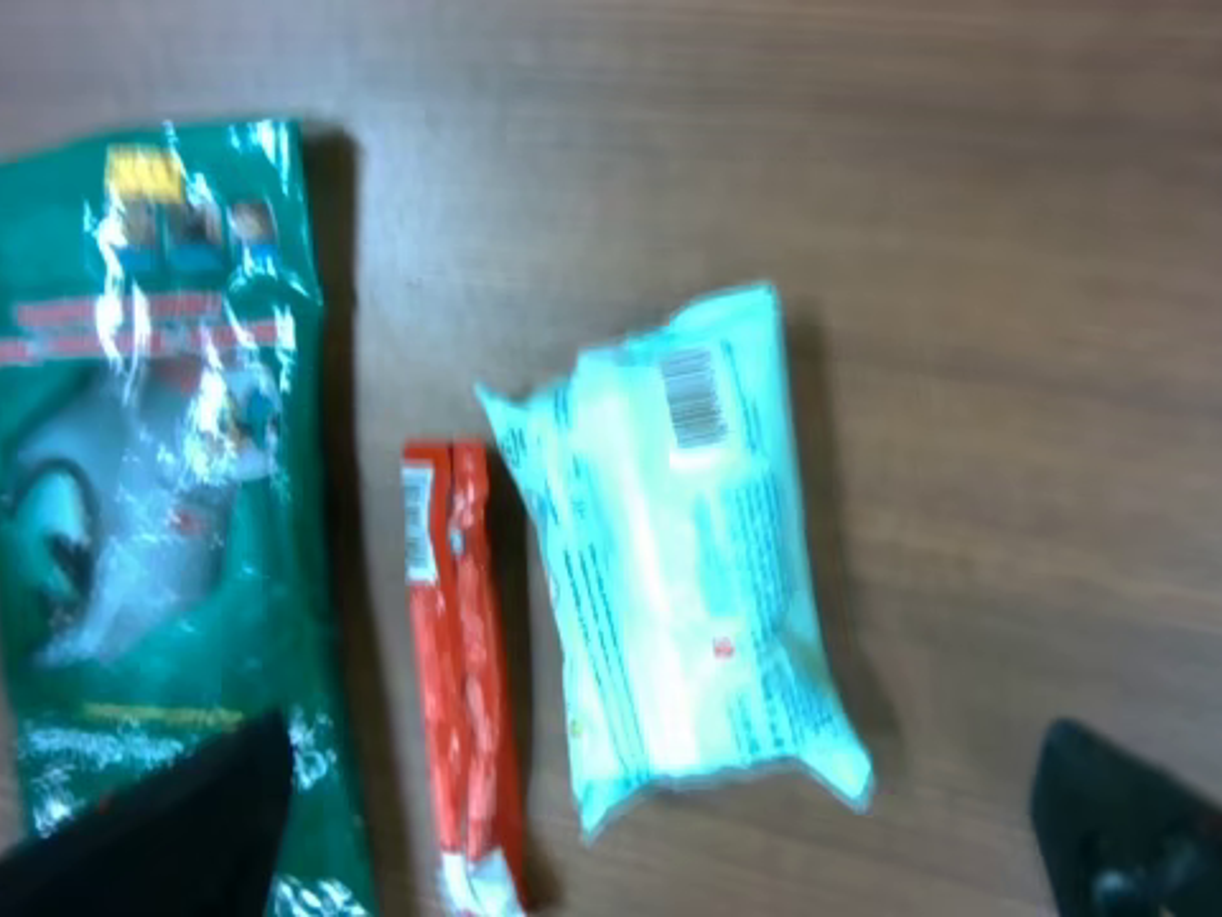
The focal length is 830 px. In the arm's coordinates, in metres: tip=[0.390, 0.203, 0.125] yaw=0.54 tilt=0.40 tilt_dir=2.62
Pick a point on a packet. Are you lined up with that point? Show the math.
Packet: at (650, 444)
Spot straight below the gripper: (749, 575)
Offset right in the image ~ -0.023 m
Offset up in the image ~ 0.029 m
Image right, in the arm's axes = (cos(yaw), sin(yaw)) = (cos(0.54), sin(0.54)) = (0.858, 0.514)
Image up, in the arm's axes = (-sin(yaw), cos(yaw)) = (-0.514, 0.858)
Move = offset right * image right + offset up * image up = -0.023 * (0.858, 0.514) + 0.029 * (-0.514, 0.858) = (-0.035, 0.013) m
New position = tip + move = (0.390, 0.203) + (-0.035, 0.013) = (0.355, 0.216) m
Length of the move = sqrt((-0.035)**2 + 0.013**2) = 0.037 m
Lined up (within 0.02 m)? 0.037 >= 0.02, so no
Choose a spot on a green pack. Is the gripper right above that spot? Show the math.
Green pack: at (136, 281)
Spot straight below the gripper: (749, 575)
Offset right in the image ~ -0.180 m
Offset up in the image ~ 0.073 m
Image right, in the arm's axes = (cos(yaw), sin(yaw)) = (cos(0.54), sin(0.54)) = (0.858, 0.514)
Image up, in the arm's axes = (-sin(yaw), cos(yaw)) = (-0.514, 0.858)
Move = offset right * image right + offset up * image up = -0.180 * (0.858, 0.514) + 0.073 * (-0.514, 0.858) = (-0.192, -0.030) m
New position = tip + move = (0.390, 0.203) + (-0.192, -0.030) = (0.198, 0.173) m
Length of the move = sqrt((-0.192)**2 + (-0.030)**2) = 0.194 m
Lined up (within 0.02 m)? 0.194 >= 0.02, so no
